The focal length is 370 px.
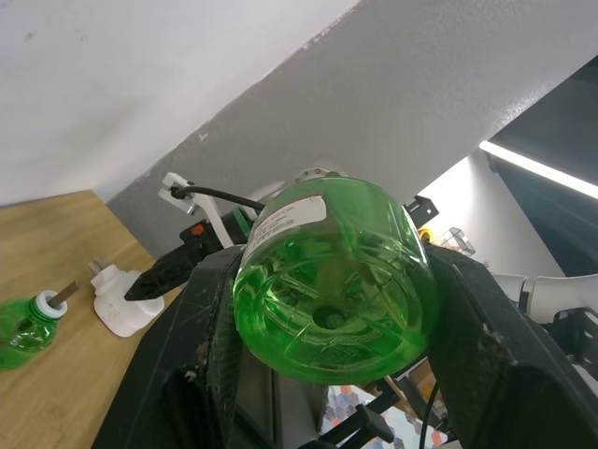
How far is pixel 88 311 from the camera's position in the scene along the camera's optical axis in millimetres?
362

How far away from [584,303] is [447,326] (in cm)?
31.4

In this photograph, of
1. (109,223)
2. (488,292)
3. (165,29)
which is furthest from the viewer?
(109,223)

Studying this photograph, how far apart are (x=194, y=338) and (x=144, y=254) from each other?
1.733ft

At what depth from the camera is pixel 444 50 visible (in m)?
0.701

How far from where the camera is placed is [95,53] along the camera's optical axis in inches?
9.81

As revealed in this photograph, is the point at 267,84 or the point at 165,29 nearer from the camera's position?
the point at 165,29

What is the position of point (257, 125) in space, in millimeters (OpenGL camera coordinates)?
(-72, 173, -683)

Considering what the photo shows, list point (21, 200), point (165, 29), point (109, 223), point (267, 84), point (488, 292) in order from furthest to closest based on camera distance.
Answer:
point (267, 84)
point (109, 223)
point (21, 200)
point (165, 29)
point (488, 292)

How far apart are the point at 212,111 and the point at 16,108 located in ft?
1.382

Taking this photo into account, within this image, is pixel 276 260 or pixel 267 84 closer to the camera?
pixel 276 260

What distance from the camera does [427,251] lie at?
0.083 meters

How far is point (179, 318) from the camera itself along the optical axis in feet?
0.218

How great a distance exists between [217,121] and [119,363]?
0.446 metres

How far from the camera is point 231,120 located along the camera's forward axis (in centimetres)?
67.0

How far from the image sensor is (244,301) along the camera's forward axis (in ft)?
0.246

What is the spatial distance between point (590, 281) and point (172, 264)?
14.58 inches

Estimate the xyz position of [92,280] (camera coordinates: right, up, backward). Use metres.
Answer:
(-0.213, -0.063, -0.385)

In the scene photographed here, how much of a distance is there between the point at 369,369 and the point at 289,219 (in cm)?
3.8

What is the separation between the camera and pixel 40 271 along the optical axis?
34.4 cm

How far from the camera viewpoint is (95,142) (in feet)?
1.301

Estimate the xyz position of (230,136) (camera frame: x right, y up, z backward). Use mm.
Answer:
(-121, 153, -680)

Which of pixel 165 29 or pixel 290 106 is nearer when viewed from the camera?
pixel 165 29
